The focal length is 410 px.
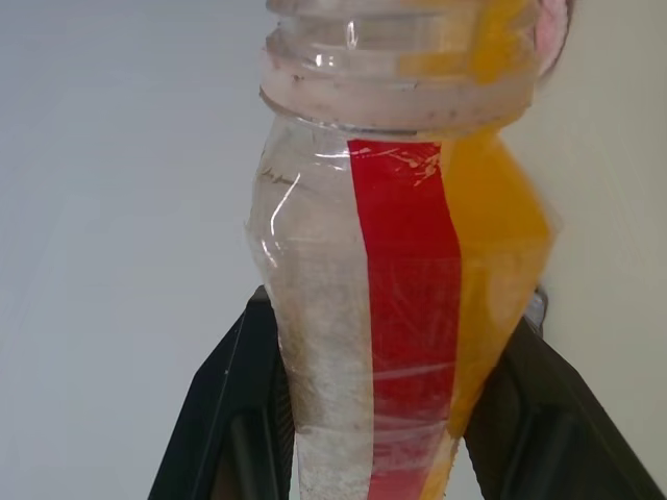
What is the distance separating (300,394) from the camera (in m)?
0.070

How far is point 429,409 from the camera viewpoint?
66 mm

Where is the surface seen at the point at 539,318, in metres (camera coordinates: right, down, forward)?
(0.209, 0.070, 0.420)

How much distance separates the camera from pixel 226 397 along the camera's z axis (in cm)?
6.1

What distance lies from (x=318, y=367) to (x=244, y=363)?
12 mm

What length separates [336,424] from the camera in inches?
2.77

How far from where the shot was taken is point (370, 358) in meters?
0.062

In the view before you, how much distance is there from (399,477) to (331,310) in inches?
1.47

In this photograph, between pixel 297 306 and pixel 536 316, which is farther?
pixel 536 316

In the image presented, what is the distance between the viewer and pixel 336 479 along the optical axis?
0.081 metres

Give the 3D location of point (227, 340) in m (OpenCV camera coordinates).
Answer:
(-0.018, 0.016, 0.070)

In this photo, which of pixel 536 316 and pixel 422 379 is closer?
pixel 422 379

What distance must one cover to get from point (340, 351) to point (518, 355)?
0.092 feet

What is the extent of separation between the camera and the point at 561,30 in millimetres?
386

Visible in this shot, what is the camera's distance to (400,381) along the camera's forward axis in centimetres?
6.4

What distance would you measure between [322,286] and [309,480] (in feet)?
0.162

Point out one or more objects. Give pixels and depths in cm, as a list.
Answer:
- red label strip (406, 311): 5.9 cm
